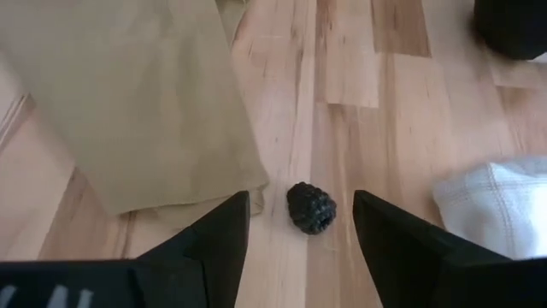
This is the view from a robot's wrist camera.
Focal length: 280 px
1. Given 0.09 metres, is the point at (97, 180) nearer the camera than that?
No.
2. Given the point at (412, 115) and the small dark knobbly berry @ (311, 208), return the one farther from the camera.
The point at (412, 115).
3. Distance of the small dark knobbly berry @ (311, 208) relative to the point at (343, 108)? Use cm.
Approx. 7.8 centimetres.
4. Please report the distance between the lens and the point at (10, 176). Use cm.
Approx. 14.8 centimetres.
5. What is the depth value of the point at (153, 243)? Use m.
Approx. 0.140 metres.
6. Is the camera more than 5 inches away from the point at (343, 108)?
Yes.
